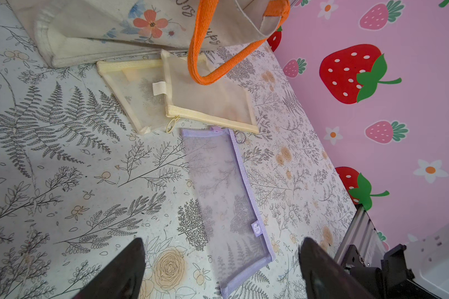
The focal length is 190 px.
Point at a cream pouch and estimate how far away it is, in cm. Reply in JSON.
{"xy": [218, 104], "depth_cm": 39.1}
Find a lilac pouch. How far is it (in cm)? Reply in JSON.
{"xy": [241, 252], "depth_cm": 28.6}
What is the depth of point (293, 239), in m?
0.36
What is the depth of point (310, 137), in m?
0.59
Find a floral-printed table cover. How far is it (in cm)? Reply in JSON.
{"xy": [75, 186], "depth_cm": 20.0}
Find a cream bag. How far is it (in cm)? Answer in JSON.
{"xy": [92, 14], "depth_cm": 20.7}
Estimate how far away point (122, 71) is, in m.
0.29
